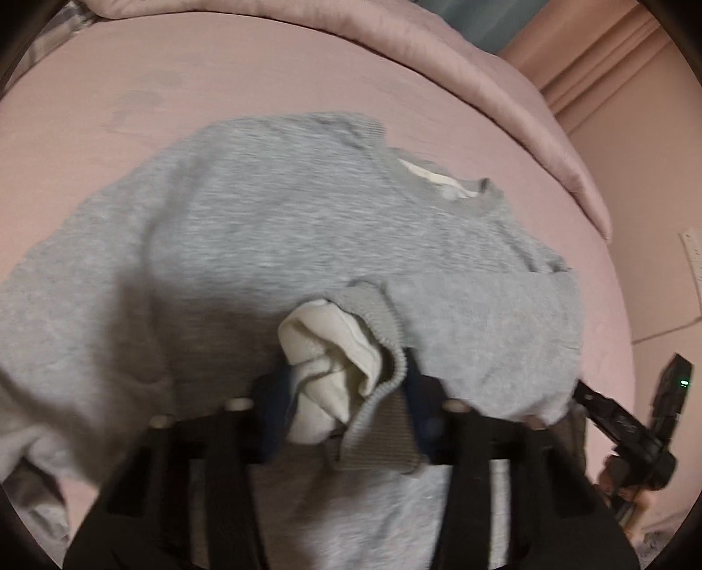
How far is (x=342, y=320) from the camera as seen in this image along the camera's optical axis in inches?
4.15

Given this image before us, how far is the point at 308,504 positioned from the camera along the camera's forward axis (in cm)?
8.7

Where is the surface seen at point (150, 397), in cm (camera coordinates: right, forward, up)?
(-8.5, 8.3, -4.7)

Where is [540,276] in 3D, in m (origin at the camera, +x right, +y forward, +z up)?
(0.195, 0.230, 0.012)

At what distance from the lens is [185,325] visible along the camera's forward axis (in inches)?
3.96

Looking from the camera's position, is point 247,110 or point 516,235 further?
point 516,235

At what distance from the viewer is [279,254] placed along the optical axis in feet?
0.43

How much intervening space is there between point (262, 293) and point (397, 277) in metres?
0.08

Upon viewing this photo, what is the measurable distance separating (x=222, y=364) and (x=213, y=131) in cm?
14.3

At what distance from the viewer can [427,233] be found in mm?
179

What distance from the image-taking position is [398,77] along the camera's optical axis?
0.993ft

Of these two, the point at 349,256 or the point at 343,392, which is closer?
the point at 343,392

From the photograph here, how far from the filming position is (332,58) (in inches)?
9.99

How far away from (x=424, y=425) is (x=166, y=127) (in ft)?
0.72

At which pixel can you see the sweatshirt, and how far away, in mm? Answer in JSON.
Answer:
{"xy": [272, 246], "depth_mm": 131}

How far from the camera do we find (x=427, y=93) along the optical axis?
31.9 cm

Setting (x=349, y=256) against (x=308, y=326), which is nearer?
(x=308, y=326)

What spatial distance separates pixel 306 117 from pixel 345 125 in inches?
1.16
